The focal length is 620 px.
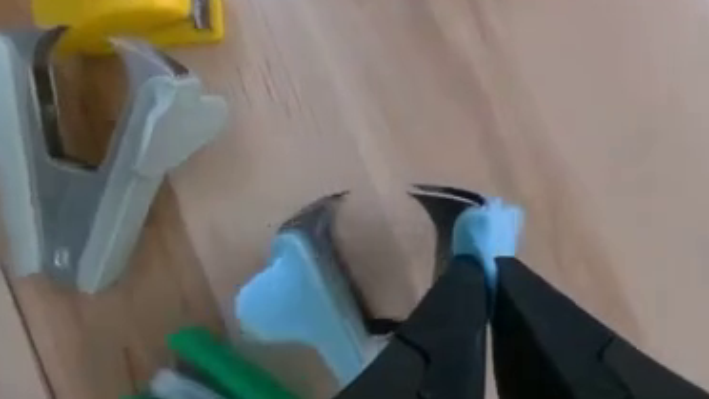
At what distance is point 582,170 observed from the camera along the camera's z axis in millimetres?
147

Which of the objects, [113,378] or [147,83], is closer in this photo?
[147,83]

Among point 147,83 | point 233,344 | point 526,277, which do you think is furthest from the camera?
point 233,344

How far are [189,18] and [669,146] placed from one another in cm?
11.8

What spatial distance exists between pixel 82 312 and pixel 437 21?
0.362 feet

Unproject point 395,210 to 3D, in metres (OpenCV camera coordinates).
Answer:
(0.010, 0.003, 0.151)

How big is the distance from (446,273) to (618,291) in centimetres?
6.9

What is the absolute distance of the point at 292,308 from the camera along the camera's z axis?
140 millimetres

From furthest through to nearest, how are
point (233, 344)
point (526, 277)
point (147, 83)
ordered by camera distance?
point (233, 344)
point (147, 83)
point (526, 277)

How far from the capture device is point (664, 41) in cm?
14.6

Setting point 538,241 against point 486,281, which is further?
point 538,241

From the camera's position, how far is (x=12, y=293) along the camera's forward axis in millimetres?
159

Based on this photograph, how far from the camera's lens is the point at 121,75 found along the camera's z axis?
0.151m

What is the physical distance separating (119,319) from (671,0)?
157 millimetres

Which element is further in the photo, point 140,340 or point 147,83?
point 140,340

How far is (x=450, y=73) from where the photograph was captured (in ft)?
0.495

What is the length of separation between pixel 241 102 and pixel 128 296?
5.4cm

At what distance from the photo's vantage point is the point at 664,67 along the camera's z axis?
0.146 m

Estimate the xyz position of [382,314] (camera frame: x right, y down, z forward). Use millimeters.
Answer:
(7, 27, 150)

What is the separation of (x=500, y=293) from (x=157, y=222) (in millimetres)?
96

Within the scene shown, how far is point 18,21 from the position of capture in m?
0.162

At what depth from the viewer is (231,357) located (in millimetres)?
143

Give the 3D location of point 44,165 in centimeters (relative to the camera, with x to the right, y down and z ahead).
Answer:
(-6.6, -0.8, 14.2)
